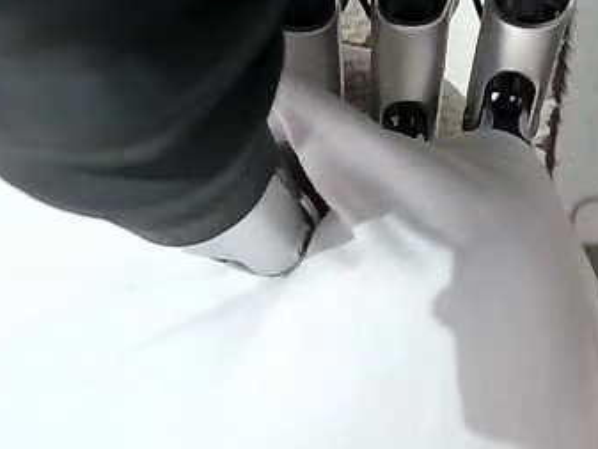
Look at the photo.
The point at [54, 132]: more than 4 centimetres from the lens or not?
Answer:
Yes
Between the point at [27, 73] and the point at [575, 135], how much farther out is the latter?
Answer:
Roughly 53.2 centimetres
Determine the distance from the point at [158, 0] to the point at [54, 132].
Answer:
Roughly 2.4 centimetres
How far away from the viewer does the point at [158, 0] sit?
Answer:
Roughly 6.6 centimetres
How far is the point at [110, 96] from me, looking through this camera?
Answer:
Roughly 7.3 centimetres
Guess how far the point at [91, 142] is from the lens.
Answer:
Roughly 8.0 centimetres
